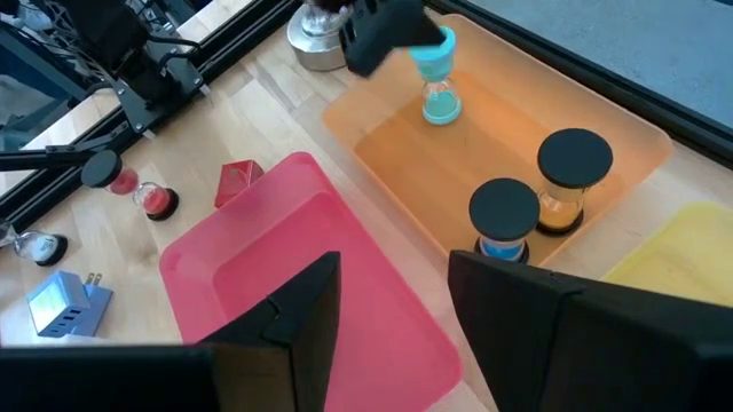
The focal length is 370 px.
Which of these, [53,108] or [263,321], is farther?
[53,108]

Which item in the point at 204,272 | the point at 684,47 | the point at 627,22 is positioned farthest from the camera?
the point at 627,22

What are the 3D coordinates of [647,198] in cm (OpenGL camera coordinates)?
(24.8, 0.7, -32.4)

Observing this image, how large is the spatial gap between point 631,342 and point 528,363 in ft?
0.084

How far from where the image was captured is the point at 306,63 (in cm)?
51.3

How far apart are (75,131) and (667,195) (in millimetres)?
816

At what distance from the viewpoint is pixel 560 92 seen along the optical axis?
0.391 metres

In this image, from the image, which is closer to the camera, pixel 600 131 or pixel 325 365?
pixel 325 365

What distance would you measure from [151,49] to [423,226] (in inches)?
18.56

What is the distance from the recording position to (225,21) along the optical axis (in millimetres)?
633

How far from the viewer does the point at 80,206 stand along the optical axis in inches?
21.10

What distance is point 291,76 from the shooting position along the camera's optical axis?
1.735ft

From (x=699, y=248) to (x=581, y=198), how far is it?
114mm

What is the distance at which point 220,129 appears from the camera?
1.715 feet

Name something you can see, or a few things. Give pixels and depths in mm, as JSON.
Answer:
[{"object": "teal hourglass", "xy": [436, 76], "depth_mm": 356}]

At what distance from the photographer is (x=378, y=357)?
331 mm

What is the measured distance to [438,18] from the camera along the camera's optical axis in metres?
0.494

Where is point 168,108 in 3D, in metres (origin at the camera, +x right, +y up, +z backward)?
(-0.290, 0.145, -0.542)
